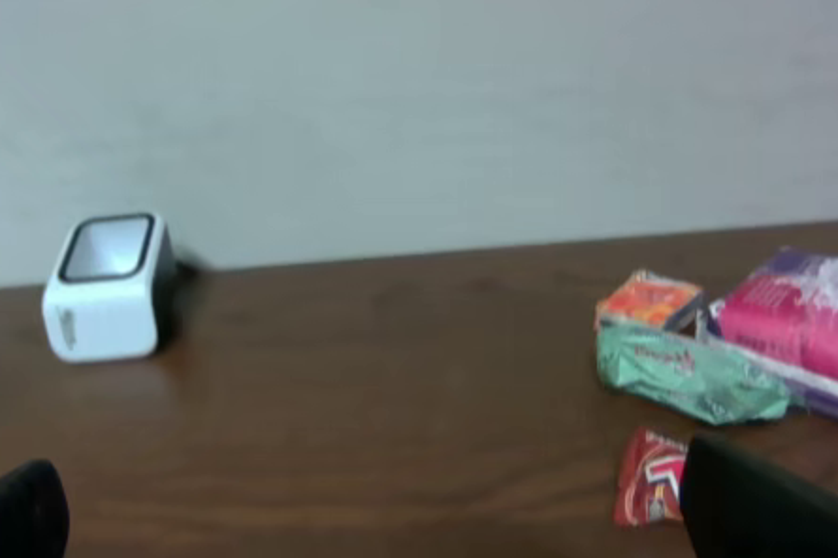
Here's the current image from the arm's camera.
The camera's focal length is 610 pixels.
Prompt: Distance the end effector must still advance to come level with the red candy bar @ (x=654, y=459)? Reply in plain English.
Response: Along the tool axis, the red candy bar @ (x=654, y=459) sits beyond the tool tip by 17.5 cm.

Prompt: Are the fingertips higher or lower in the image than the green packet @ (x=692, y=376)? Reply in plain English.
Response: In the image, the fingertips appear lower than the green packet @ (x=692, y=376).

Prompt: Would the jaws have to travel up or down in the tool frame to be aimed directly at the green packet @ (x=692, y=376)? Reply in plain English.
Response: For pointing at the green packet @ (x=692, y=376), the required vertical shift in gripper coordinates is down.

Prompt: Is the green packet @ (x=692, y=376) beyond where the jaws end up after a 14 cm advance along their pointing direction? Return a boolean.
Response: true

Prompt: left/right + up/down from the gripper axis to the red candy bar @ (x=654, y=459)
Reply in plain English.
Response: To center the red candy bar @ (x=654, y=459) on the tool axis, the gripper moves 15.1 cm to the right and 14.1 cm down.

